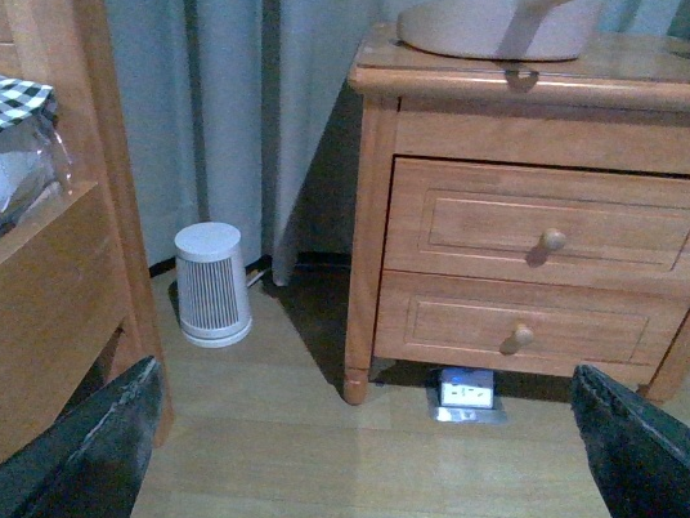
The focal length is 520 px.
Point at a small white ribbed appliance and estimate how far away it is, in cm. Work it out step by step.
Position in the image: (214, 282)
Edges: (203, 223), (219, 347)
Size in the image = √((219 − 203)² + (347 − 223)²) = 125 px
Physical size ≈ 22.2 cm
Distance = focal length × physical size ÷ size in the image = 520 × 22.2 ÷ 125 = 92.4 cm
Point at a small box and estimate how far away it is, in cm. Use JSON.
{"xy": [466, 392], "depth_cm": 78.7}
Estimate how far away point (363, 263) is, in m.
0.631
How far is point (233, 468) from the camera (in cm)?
70.9
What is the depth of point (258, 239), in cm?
102.8
